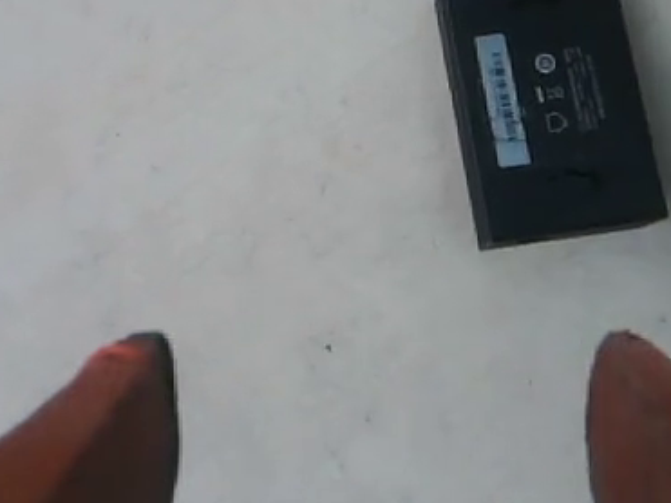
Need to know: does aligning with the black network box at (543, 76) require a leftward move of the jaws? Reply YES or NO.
NO.
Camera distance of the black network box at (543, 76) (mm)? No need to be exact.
Roughly 261 millimeters.
